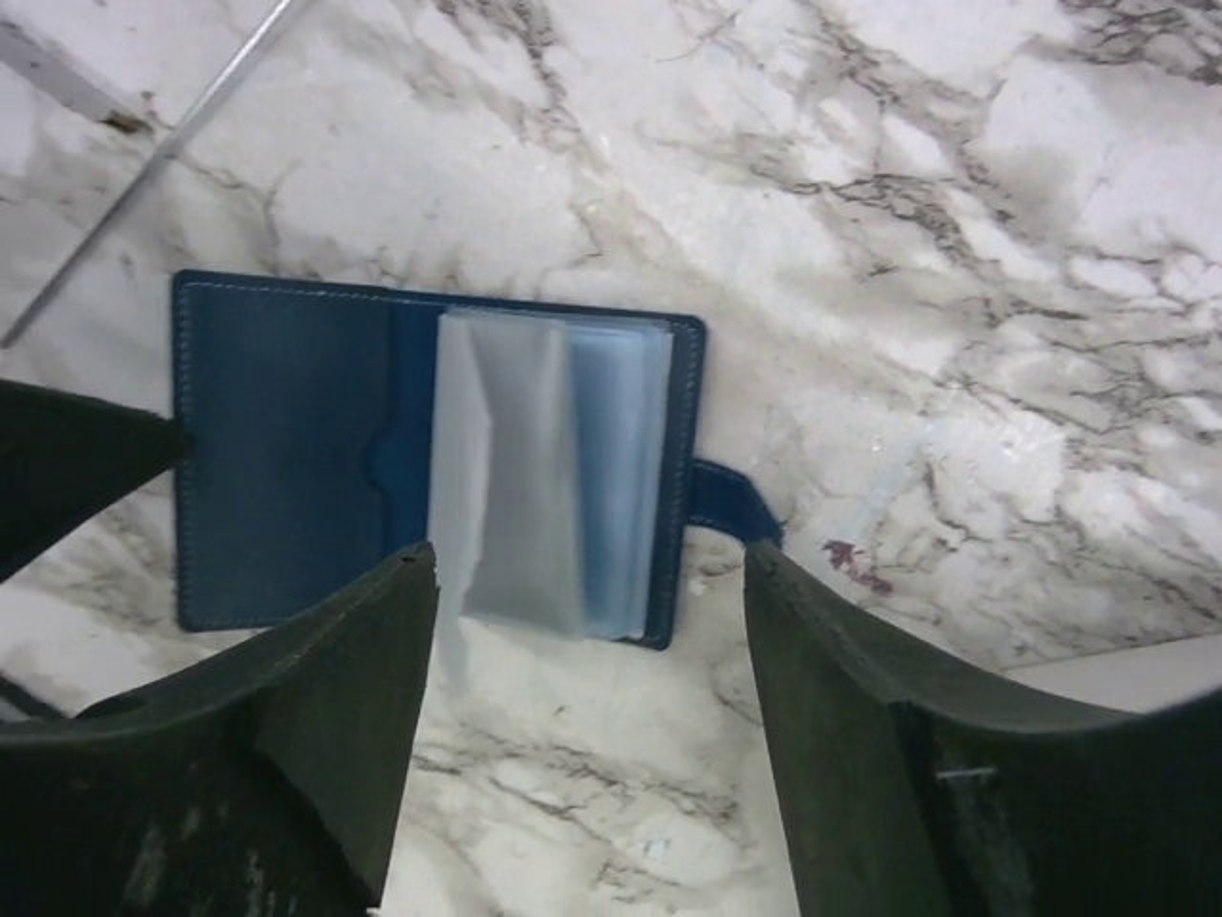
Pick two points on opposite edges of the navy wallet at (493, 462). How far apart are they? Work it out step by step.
True span ≈ 16.0 cm
Edges: (189, 450), (738, 472)
Span in pixels = √((738 - 189)² + (472 - 450)²) = 549 px
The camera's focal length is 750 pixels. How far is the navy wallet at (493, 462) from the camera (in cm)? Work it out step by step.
Distance from the camera = focal length · true span / span in pixels = 750 · 16.0 / 549 = 21.9 cm
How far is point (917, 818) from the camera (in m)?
0.06
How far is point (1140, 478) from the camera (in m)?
0.22
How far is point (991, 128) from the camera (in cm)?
20.9
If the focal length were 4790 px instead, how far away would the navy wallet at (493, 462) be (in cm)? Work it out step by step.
Distance from the camera = focal length · true span / span in pixels = 4790 · 16.0 / 549 = 139.6 cm
